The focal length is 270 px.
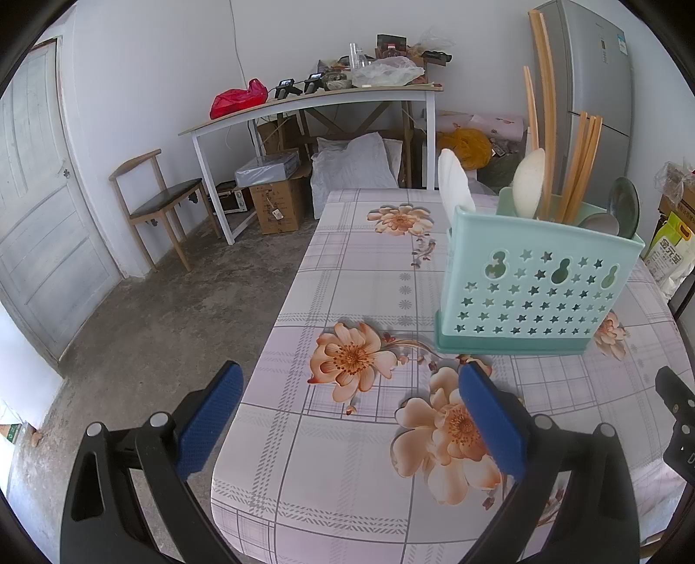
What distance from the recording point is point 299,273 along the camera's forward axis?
364mm

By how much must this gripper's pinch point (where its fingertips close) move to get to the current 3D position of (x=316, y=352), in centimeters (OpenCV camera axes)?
(-3.1, 2.5, 13.1)

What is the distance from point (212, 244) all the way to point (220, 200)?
49.0cm

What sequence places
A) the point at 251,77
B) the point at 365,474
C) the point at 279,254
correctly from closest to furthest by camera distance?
the point at 365,474
the point at 279,254
the point at 251,77

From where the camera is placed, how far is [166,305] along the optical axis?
1.101 meters

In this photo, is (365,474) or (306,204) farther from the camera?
(306,204)

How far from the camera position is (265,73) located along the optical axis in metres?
1.693

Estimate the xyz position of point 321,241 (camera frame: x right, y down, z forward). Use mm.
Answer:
(-42, -81, 419)

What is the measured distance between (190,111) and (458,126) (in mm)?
1957

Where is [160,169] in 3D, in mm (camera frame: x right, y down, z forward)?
(-1264, -832, 1339)

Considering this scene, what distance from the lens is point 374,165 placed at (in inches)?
55.46

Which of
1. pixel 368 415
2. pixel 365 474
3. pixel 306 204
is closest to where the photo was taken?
pixel 365 474

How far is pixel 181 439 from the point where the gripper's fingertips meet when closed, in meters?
0.087

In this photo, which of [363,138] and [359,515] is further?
[363,138]

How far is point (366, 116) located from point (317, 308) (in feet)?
6.480

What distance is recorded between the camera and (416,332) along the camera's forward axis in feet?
0.870

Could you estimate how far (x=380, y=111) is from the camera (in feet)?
4.977

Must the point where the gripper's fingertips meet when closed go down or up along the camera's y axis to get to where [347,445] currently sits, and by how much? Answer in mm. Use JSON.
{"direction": "down", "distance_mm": 86}

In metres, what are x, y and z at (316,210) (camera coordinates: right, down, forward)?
(-0.182, -0.470, 1.477)

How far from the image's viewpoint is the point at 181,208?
156.0 centimetres

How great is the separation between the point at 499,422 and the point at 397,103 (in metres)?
2.106

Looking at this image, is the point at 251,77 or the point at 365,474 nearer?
the point at 365,474

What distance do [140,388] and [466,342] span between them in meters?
1.098

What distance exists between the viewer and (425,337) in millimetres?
259

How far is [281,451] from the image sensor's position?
0.184 m

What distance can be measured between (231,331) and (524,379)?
96.0 cm

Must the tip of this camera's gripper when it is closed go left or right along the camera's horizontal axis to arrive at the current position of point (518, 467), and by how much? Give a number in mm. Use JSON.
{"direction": "right", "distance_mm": 48}
